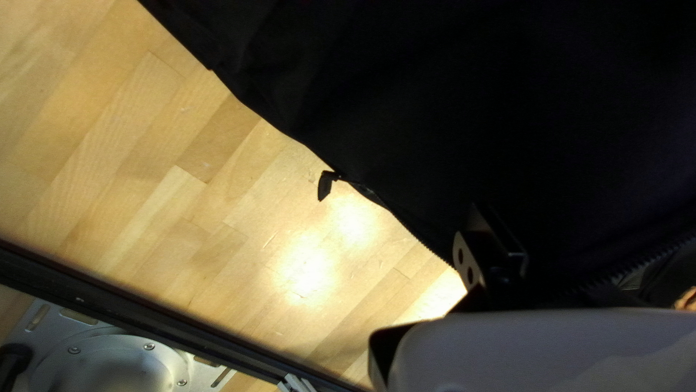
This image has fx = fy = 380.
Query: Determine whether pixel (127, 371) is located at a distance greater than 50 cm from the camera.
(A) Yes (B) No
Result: B
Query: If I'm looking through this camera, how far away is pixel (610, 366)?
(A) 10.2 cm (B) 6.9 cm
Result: B
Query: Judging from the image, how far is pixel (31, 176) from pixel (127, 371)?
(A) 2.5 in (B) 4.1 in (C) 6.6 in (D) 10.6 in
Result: C
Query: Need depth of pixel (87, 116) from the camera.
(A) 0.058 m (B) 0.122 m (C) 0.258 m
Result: C
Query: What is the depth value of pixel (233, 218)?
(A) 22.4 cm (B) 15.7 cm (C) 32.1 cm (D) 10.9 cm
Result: C
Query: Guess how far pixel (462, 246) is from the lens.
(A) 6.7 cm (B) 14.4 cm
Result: B
